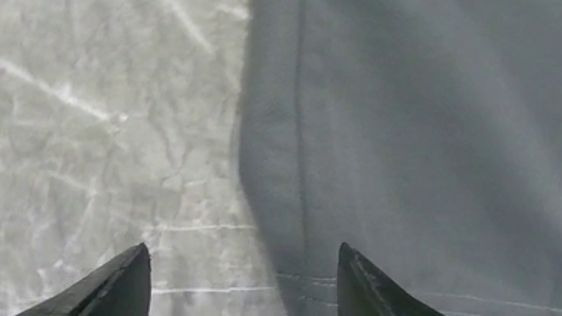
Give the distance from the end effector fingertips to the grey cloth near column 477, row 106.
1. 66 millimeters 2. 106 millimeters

2

